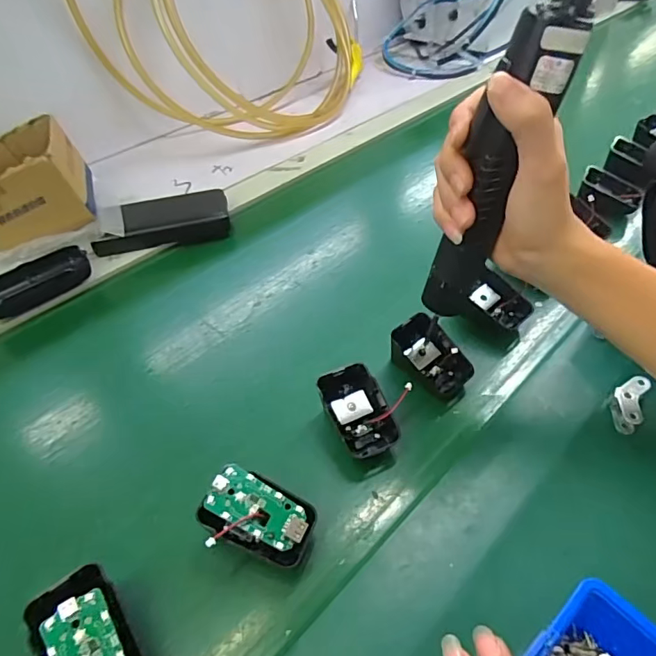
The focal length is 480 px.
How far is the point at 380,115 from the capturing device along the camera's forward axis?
80.2 cm

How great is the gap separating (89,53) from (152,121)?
12.0 cm

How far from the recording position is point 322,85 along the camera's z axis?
922 mm

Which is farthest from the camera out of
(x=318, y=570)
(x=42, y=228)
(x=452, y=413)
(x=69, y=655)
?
(x=42, y=228)

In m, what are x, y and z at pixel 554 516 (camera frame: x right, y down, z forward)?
(0.150, 0.125, 0.318)

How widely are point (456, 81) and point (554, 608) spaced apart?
2.880 ft

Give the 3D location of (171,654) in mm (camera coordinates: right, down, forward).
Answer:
(-90, 187, 274)

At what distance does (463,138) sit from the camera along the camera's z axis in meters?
0.293

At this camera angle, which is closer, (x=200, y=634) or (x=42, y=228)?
(x=200, y=634)

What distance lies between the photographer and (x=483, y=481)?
0.337 m

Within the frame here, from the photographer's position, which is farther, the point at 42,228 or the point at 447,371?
the point at 42,228

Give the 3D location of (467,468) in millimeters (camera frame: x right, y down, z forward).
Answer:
(101, 102, 349)

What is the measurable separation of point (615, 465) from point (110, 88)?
767 mm

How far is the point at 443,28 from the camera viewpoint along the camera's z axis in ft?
3.336

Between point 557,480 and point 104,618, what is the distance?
0.295 metres

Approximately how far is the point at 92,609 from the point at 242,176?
560 millimetres

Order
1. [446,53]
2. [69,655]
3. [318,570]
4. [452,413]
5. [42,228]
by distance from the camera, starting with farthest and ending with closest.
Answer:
[446,53] > [42,228] > [452,413] > [318,570] > [69,655]

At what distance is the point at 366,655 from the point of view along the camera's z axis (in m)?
0.259

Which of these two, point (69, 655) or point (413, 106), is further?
point (413, 106)

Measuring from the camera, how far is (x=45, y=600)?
0.857 feet

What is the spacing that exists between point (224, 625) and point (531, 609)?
0.591 ft

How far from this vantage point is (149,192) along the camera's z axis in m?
0.695

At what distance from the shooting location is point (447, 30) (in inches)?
40.23
